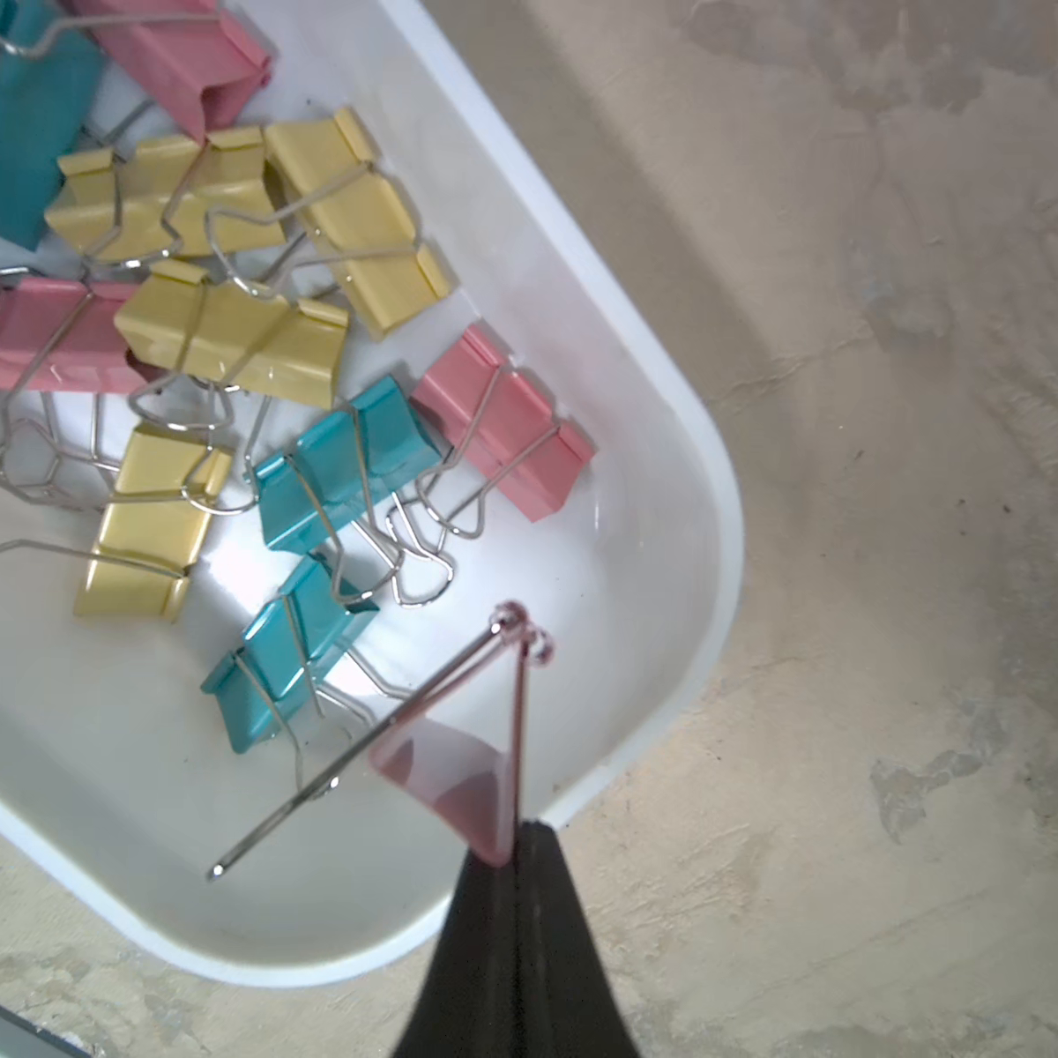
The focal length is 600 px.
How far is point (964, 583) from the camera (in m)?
0.210
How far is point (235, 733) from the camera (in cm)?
17.4
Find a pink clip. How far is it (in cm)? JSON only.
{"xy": [197, 63], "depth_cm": 14.7}
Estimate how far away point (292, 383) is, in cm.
16.0
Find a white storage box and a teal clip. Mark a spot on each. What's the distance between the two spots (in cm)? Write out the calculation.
White storage box: at (56, 714), depth ≈ 14.3 cm
Teal clip: at (303, 629), depth ≈ 17.7 cm
Gap in the image plane ≈ 4.9 cm
Depth gap = 17.7 - 14.3 = 3.4 cm
Distance = √(gap in the image plane² + depth gap²) = √(4.9² + 3.4²) = 6.0 cm
